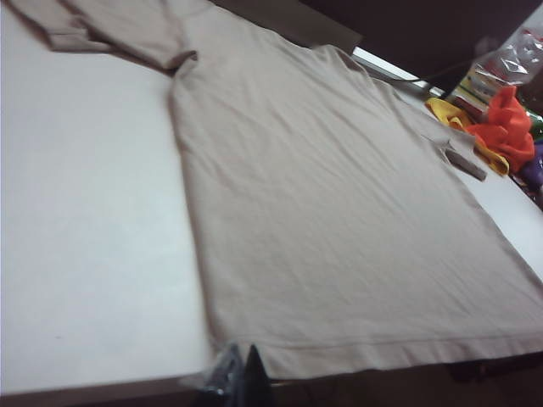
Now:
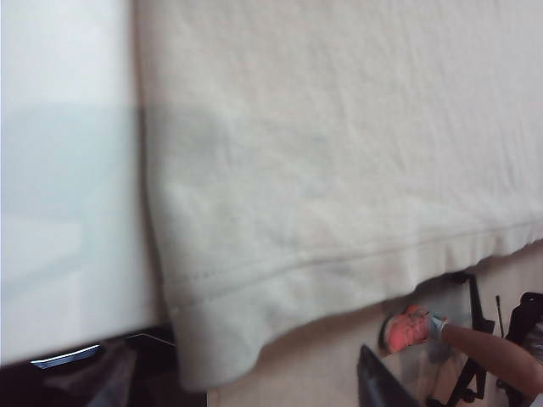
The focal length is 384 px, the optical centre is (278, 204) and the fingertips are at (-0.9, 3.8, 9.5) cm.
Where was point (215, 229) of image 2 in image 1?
[238, 323]
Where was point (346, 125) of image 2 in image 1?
[301, 285]
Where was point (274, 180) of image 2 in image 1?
[264, 309]
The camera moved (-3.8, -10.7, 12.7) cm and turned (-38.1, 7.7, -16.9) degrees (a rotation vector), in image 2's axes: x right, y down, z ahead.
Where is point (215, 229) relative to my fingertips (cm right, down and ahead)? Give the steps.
Same point in image 1: (238, 323)
Lens distortion: small
Corrected for the turn = (238, 323) rotated by (38.1, -7.7, 16.9) degrees = (186, 34)
Disparity in y = 34 − 229 = -195 px
Pixels from centre = 34 − 204 = -170 px
Depth = (focal length × move down − pixels from centre × move ahead) ÷ disparity = (384 × (-10.7) − (-170) × 12.7) ÷ (-195) = (-4108.8 − (-2159)) ÷ (-195) = -1949.8 ÷ (-195) = 10.0 cm
Right of the camera = (x − centre x) × depth ÷ focal length = (215 − 278) × 10.0 ÷ 384 = -1.6 cm
Down from the camera = (y − centre y) × depth ÷ focal length = (229 − 204) × 10.0 ÷ 384 = 0.7 cm
From the fingertips = (right, down, depth) − fingertips = (-1.6, 0.7, 10.0) − (-0.9, 3.8, 9.5) = (-0.7, -3.1, 0.5) cm
Would the fingertips close on that exact spot? no
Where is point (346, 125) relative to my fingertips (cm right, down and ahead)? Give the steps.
Same point in image 1: (301, 285)
Lens distortion: small
Corrected for the turn = (301, 285) rotated by (38.1, -7.7, 16.9) degrees = (262, 14)
Disparity in y = 14 − 125 = -111 px
Pixels from centre = 14 − 204 = -190 px
Depth = (focal length × move down − pixels from centre × move ahead) ÷ disparity = (384 × (-10.7) − (-190) × 12.7) ÷ (-111) = (-4108.8 − (-2413)) ÷ (-111) = -1695.8 ÷ (-111) = 15.3 cm
Right of the camera = (x − centre x) × depth ÷ focal length = (346 − 278) × 15.3 ÷ 384 = 2.7 cm
Down from the camera = (y − centre y) × depth ÷ focal length = (125 − 204) × 15.3 ÷ 384 = -3.1 cm
From the fingertips = (right, down, depth) − fingertips = (2.7, -3.1, 15.3) − (-0.9, 3.8, 9.5) = (3.6, -6.9, 5.8) cm
Would the fingertips close on that exact spot? no
